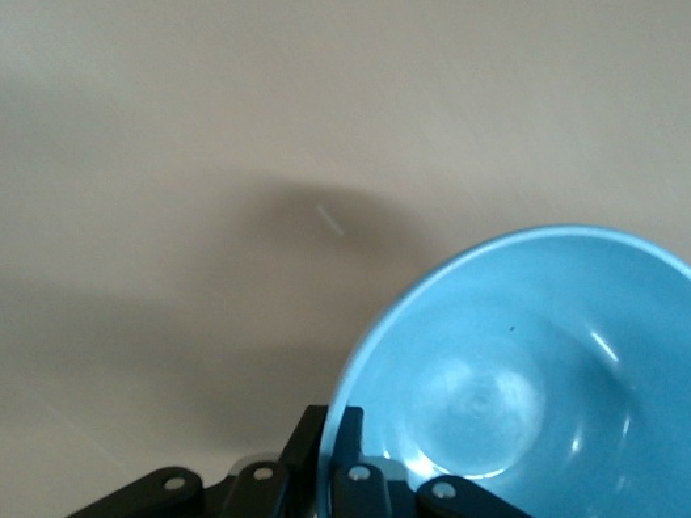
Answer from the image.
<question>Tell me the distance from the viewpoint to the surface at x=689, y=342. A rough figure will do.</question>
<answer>Approximately 0.16 m.</answer>
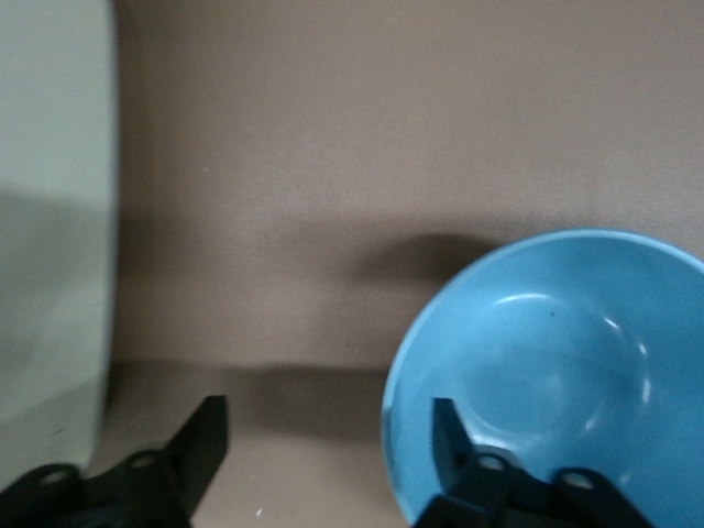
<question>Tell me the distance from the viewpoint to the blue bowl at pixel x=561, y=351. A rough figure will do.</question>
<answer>Approximately 0.18 m.</answer>
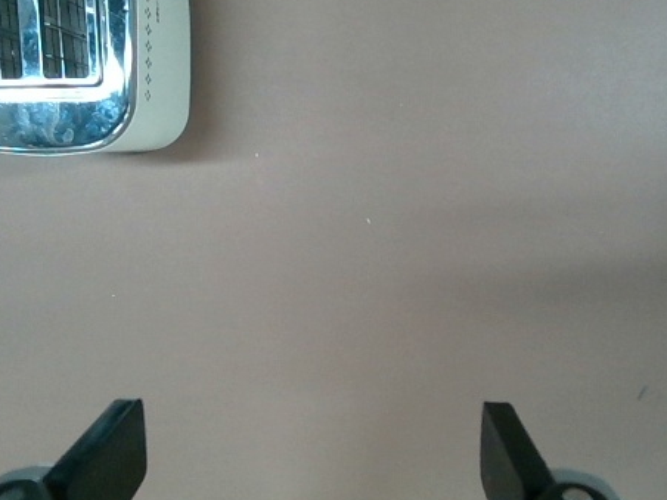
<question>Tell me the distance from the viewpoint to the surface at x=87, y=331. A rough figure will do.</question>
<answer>Approximately 0.66 m.</answer>
